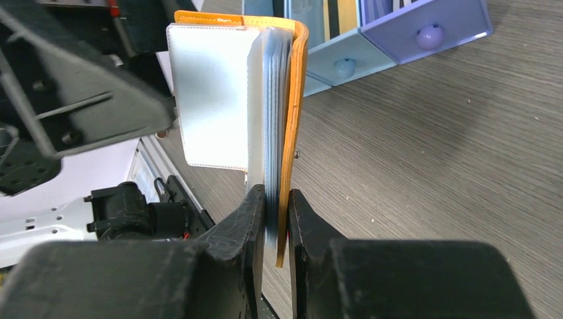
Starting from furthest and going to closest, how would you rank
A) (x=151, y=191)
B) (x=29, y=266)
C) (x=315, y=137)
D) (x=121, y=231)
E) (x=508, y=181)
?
(x=151, y=191), (x=121, y=231), (x=315, y=137), (x=508, y=181), (x=29, y=266)

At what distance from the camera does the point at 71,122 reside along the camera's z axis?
16.1cm

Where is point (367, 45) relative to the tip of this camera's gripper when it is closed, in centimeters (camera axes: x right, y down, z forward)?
(7.2, -11.1, 8.5)

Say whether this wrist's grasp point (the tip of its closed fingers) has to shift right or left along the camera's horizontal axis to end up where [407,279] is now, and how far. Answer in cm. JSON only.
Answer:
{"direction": "right", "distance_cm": 1.7}

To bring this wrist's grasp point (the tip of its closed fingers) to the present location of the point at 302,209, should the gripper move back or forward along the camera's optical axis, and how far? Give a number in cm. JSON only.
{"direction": "back", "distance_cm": 4.1}

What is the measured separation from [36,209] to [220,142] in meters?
0.688

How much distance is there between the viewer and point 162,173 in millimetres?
597

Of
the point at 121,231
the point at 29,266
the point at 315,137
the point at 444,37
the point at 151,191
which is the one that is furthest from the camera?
the point at 151,191

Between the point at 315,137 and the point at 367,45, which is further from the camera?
the point at 315,137

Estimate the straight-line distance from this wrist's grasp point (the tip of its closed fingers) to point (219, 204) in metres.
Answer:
0.323

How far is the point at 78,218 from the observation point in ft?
1.248

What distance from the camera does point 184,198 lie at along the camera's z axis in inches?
19.97

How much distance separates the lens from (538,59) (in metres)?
0.200

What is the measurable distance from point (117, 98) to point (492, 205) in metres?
0.256

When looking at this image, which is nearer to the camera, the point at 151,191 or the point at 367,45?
the point at 367,45

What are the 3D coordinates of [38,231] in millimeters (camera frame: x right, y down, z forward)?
(-306, 89, 356)

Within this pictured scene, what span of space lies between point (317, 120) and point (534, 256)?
0.222m

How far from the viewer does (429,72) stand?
0.251m

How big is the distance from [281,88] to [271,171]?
0.035 meters

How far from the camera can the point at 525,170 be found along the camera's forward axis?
0.656 feet

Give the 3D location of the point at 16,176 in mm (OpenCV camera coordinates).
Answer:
(-239, 14, 255)

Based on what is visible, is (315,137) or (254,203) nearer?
(254,203)

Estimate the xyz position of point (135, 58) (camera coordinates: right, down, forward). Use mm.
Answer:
(-112, -77, 216)

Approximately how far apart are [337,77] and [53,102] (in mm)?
236

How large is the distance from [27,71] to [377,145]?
0.858 feet

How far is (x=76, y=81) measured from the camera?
0.147 m

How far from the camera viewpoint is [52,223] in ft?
1.202
